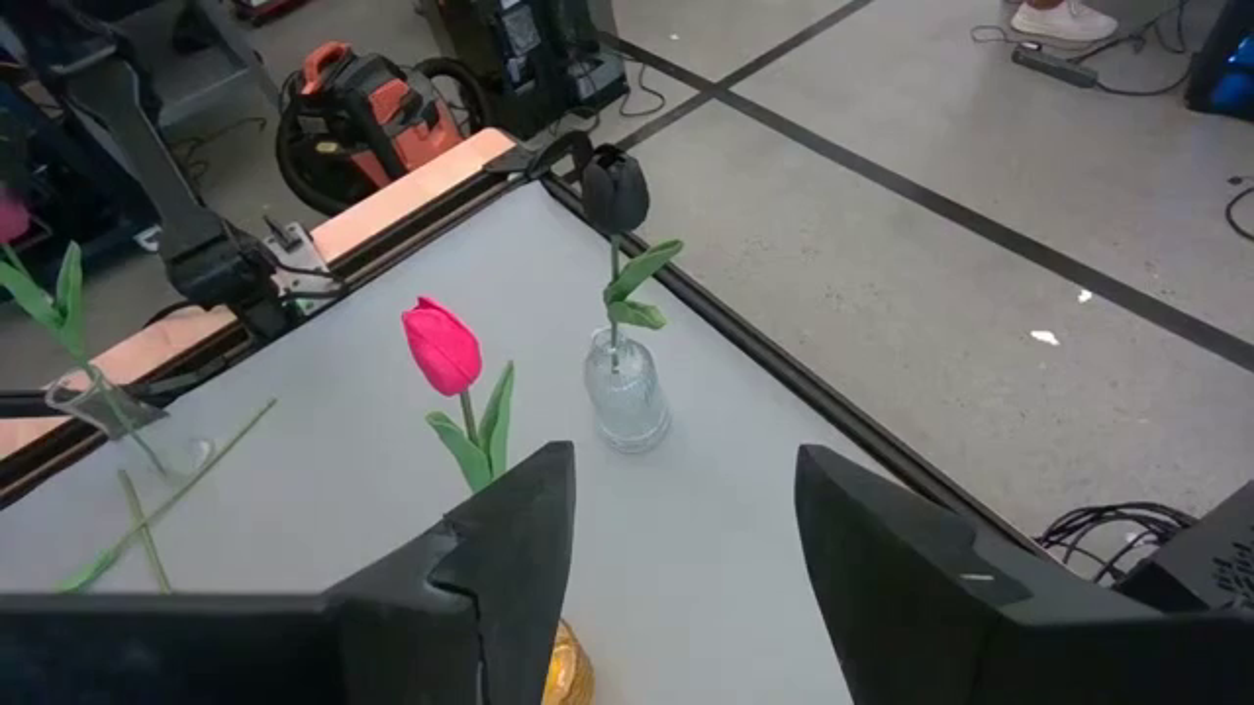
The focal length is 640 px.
[request] From this photo, how wide is the red tulip at (441,341) (mm)? No need to be exact.
[reply] 26 millimetres
[request] Longest visible extent of the red tulip at (441,341) (mm)? No need to be exact.
[reply] 45 millimetres
[request] What's the depth to the long leaf at (473,461) (mm)? No need to be exact.
[reply] 305 millimetres
